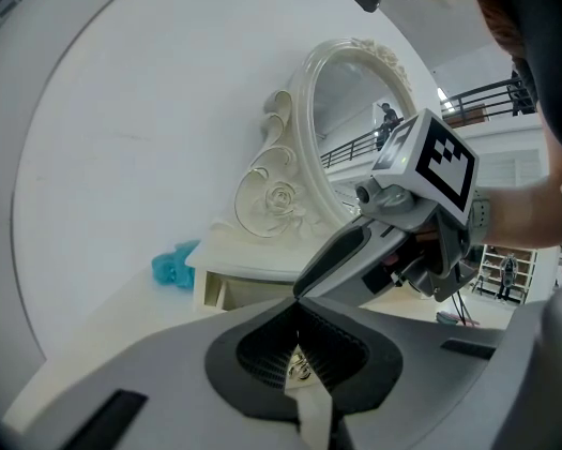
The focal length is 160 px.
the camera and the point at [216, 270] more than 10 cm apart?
yes
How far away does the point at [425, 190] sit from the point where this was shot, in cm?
8 cm
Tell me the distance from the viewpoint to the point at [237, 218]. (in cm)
29 cm
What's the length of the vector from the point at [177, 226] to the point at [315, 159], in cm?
31 cm
